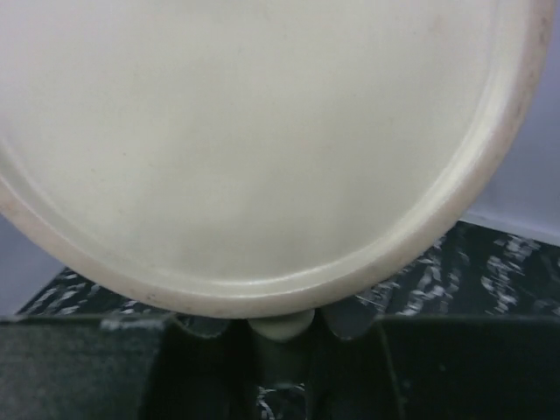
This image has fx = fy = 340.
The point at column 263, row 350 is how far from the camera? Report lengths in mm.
It's roughly 90 mm from the lens.
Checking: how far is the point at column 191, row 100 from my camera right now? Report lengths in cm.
The depth is 6.9 cm.
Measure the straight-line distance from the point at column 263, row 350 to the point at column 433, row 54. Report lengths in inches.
Around 3.1 in, point to point.
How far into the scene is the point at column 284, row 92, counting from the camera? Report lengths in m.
Maybe 0.067 m.
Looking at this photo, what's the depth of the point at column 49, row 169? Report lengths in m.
The depth is 0.071 m.
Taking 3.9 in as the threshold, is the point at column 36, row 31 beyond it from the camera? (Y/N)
N
